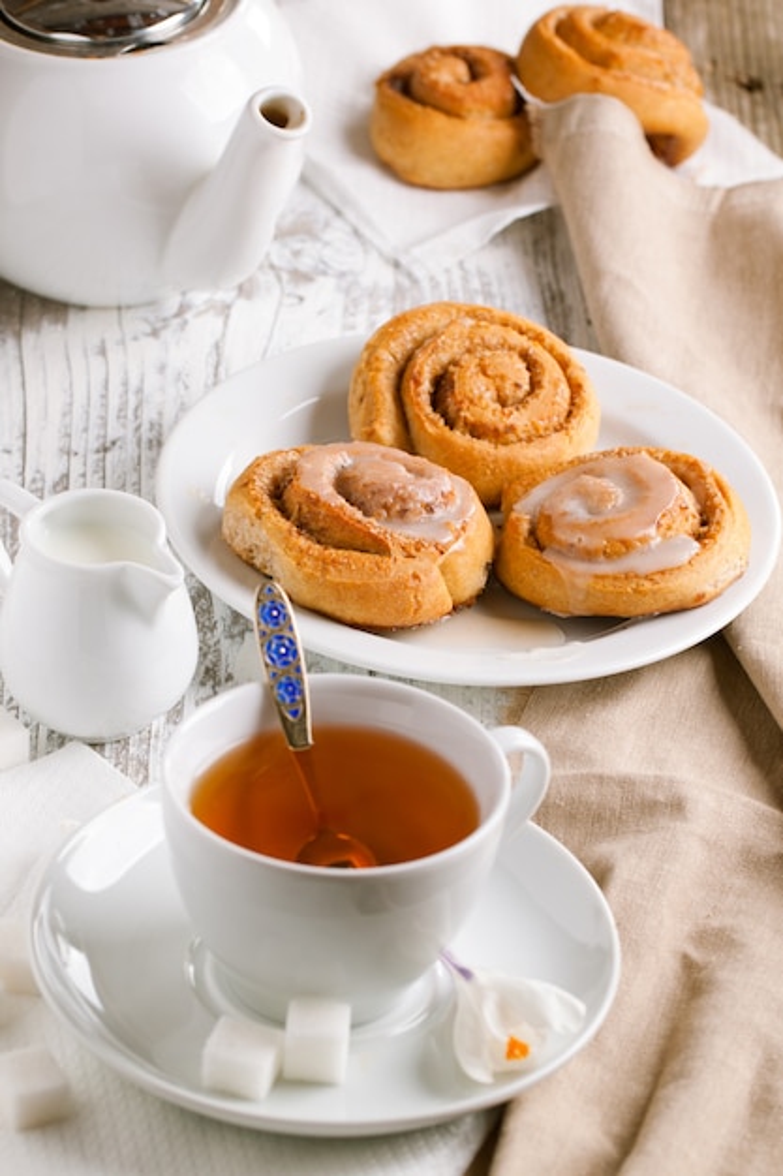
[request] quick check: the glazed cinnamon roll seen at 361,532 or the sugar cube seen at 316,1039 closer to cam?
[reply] The sugar cube
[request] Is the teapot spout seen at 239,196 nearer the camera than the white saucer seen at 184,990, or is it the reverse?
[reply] The white saucer
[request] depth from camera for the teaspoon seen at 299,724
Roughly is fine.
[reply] 64 cm
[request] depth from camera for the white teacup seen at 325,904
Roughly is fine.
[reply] 60 cm
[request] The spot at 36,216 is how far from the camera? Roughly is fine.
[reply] 95 cm
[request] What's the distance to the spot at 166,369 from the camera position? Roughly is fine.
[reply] 101 cm
